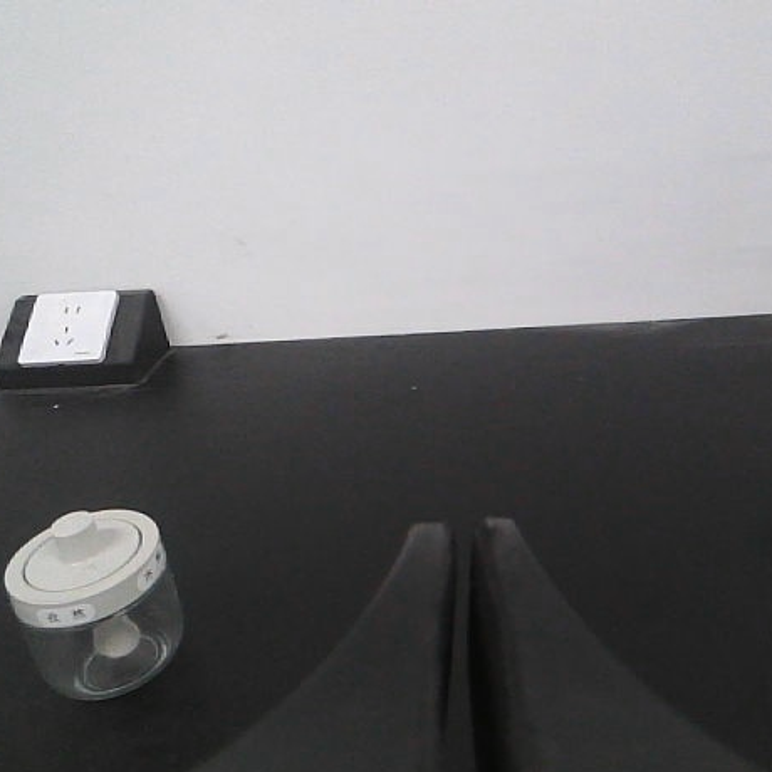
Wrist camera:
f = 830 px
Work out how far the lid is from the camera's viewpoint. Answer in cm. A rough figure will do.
roughly 45 centimetres
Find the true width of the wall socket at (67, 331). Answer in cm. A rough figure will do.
roughly 9 centimetres
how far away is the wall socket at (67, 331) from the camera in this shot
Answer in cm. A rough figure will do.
roughly 85 centimetres
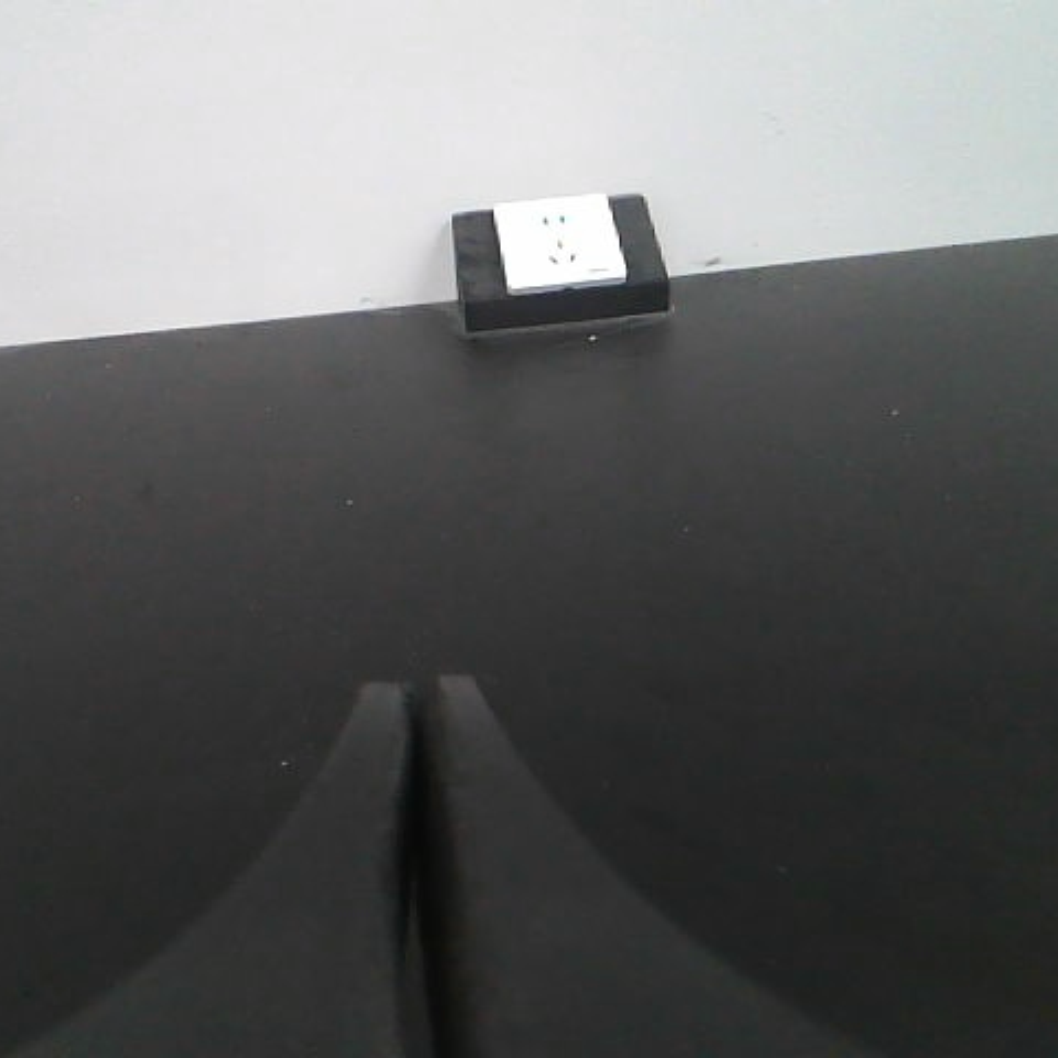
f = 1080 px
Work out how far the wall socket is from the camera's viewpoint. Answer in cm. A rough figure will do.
roughly 80 centimetres
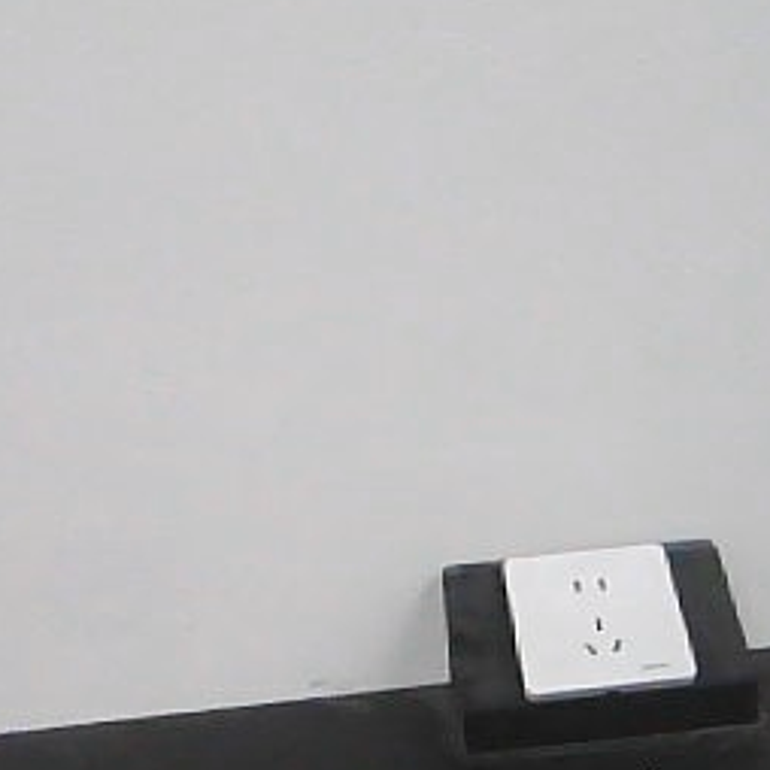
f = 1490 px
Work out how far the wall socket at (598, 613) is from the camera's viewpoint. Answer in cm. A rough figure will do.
roughly 76 centimetres
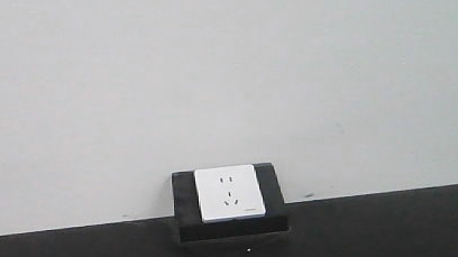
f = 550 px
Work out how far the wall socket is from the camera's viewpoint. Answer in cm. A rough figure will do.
roughly 76 centimetres
